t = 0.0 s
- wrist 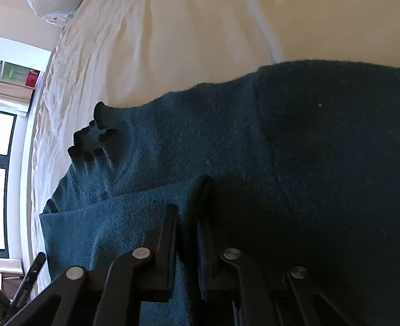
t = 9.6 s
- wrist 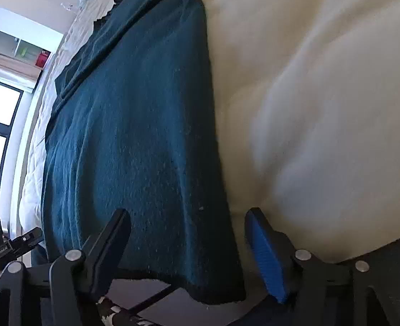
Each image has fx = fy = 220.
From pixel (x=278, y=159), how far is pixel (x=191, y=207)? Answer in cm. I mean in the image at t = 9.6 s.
5.5
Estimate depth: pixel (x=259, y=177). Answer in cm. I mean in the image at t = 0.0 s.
9.9
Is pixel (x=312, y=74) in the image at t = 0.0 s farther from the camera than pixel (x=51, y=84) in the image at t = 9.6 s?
No
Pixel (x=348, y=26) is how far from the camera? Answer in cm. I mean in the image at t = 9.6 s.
8.6
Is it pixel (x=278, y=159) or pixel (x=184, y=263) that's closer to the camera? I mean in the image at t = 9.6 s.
pixel (x=278, y=159)
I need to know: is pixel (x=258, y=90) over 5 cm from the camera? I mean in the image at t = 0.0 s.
Yes
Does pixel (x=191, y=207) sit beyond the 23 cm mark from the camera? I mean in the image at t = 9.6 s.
No
